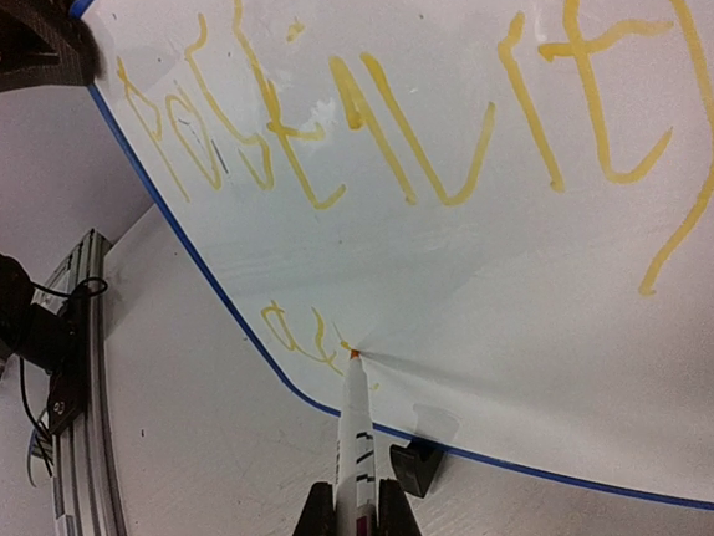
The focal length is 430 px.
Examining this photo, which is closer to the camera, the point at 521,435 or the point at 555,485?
the point at 521,435

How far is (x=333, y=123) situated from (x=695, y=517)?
0.20 m

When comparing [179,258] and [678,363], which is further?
[179,258]

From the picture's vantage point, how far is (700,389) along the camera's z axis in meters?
0.08

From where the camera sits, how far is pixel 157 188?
14.7 cm

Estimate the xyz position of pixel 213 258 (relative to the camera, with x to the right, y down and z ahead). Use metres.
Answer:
(-0.055, -0.004, 0.159)

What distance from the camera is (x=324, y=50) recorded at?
75 millimetres

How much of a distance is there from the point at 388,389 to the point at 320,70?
0.12m

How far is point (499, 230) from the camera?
8.4cm

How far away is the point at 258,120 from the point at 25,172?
550 mm

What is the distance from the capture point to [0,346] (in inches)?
12.74

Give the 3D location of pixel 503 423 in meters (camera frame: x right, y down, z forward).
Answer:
(0.050, 0.053, 0.134)

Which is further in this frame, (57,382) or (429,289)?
(57,382)

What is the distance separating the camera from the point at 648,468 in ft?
0.35

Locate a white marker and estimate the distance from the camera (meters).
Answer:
(357,417), 0.118 meters

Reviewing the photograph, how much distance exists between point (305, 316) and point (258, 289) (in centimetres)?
2.2

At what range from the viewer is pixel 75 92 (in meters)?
0.42

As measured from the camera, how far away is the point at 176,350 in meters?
0.34
